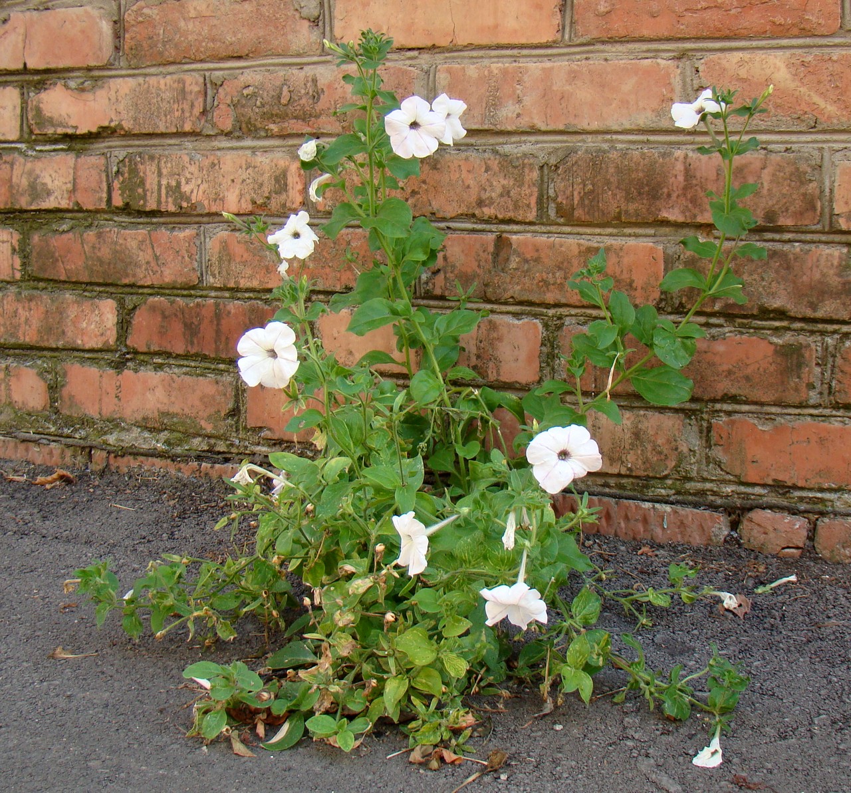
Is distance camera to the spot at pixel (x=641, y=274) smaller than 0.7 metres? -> no
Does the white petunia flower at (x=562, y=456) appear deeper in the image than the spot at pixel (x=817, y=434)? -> no
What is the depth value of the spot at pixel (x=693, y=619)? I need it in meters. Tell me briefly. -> Close to 1.17 metres.
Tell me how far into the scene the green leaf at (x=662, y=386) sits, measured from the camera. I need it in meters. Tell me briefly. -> The camera is 1.20 metres from the green leaf at (x=662, y=386).
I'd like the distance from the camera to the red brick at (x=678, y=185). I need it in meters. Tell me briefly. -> Somewhere near 1.23 metres.
